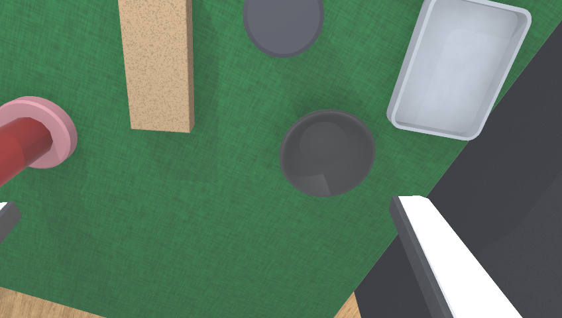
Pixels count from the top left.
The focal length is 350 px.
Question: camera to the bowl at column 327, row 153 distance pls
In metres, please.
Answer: 0.465 m.

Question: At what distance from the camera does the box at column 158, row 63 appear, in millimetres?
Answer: 384 mm.

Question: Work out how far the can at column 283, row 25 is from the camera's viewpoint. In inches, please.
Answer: 11.2 in.

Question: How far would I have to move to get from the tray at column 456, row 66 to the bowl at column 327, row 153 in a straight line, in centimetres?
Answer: 18.6 cm.

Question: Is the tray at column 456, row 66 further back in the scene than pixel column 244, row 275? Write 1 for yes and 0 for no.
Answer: 0

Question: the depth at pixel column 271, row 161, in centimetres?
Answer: 47.3 cm.

